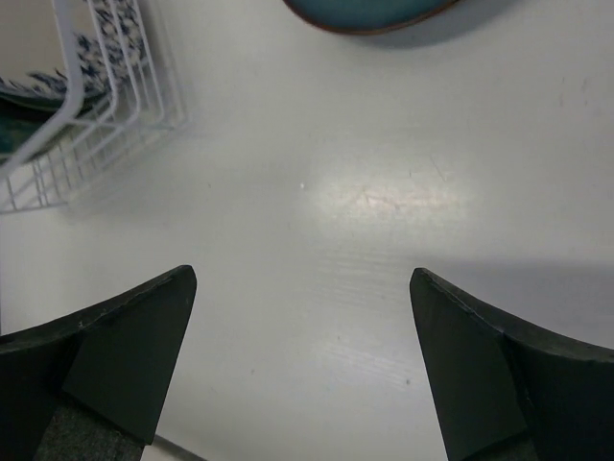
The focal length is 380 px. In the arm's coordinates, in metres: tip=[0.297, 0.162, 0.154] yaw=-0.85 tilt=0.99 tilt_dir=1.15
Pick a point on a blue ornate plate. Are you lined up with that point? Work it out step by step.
Blue ornate plate: pixel (33, 74)
Going straight down, the gripper lands at: (413, 254)
Error right in the picture ≈ -0.276 m
Error up in the picture ≈ 0.145 m
Picture right, in the arm's axes = (cos(yaw), sin(yaw)) = (cos(-0.85), sin(-0.85)) = (0.660, -0.751)
Picture up, in the arm's axes = (-sin(yaw), cos(yaw)) = (0.751, 0.660)
Move = error right × picture right + error up × picture up = -0.276 × (0.660, -0.751) + 0.145 × (0.751, 0.660) = (-0.073, 0.303) m
Goal = tip + move = (0.297, 0.162) + (-0.073, 0.303) = (0.224, 0.465) m
Length of the move = √((-0.073)² + 0.303²) = 0.312 m
Lined up (within 0.02 m)? 0.312 ≥ 0.02, so no
